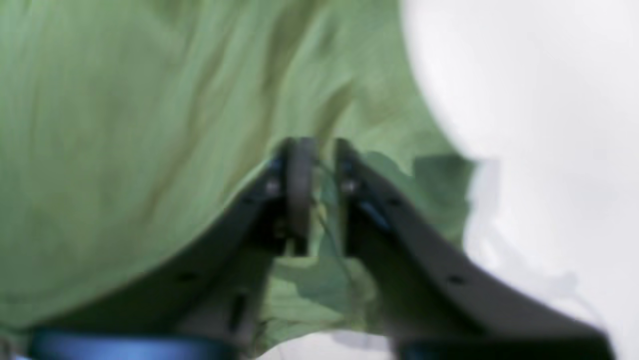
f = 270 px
(1) Tell me the distance between the camera and the surface at (635,127). (in cm) Answer in JSON.
Solution: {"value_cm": 13.3}
(2) I want the one farther from the camera, the surface at (522,159) or the surface at (151,15). Answer in JSON.
Solution: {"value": "surface at (151,15)"}
(3) Which has the larger depth value, the surface at (209,67) or the surface at (607,184)? Answer in JSON.
Solution: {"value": "surface at (209,67)"}
(4) What's the camera depth reading for the surface at (616,274)? (in cm) Answer in JSON.
Solution: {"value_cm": 14.6}
